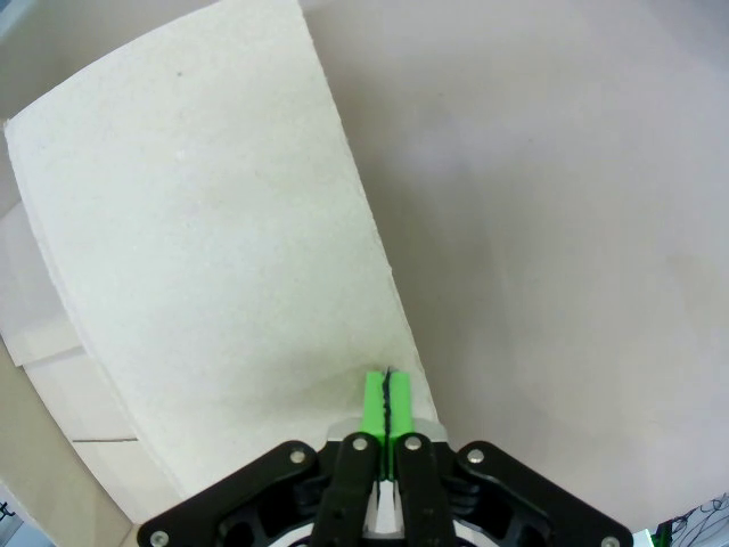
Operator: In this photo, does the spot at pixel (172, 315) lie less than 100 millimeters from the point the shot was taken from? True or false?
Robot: false
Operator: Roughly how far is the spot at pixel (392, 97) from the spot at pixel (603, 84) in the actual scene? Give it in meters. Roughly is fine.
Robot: It comes to 0.11 meters.
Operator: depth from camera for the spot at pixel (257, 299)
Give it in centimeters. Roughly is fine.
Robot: The camera is 14 centimeters from the spot at pixel (257, 299).
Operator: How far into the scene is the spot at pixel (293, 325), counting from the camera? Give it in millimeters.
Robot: Roughly 139 millimeters.
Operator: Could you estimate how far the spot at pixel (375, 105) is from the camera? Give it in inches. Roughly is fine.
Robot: About 7 inches from the camera.
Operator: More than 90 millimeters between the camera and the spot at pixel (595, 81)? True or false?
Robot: true
